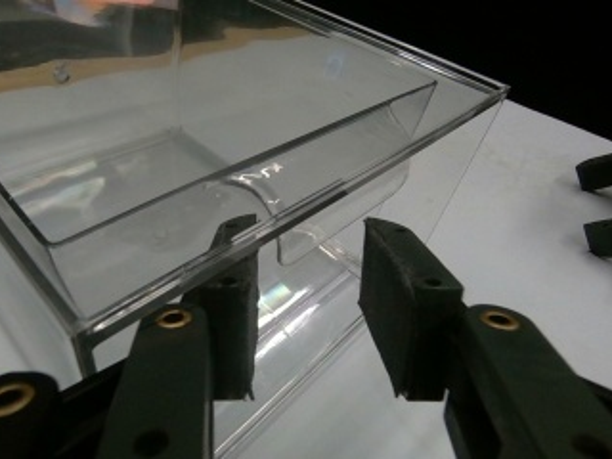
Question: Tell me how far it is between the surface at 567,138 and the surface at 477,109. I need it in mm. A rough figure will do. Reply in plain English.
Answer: Going straight from the surface at 567,138 to the surface at 477,109 covers 360 millimetres.

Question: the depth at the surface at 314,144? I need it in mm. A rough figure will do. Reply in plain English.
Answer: From the viewpoint of this photo, the surface at 314,144 is 102 millimetres away.

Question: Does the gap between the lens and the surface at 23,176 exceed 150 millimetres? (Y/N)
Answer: Y

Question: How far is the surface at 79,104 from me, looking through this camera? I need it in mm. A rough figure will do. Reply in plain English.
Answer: Looking through the camera, the surface at 79,104 is about 233 millimetres away.

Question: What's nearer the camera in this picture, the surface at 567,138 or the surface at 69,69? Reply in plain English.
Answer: In this photo, of the surface at 567,138 and the surface at 69,69, the one closer to the camera is the surface at 69,69.

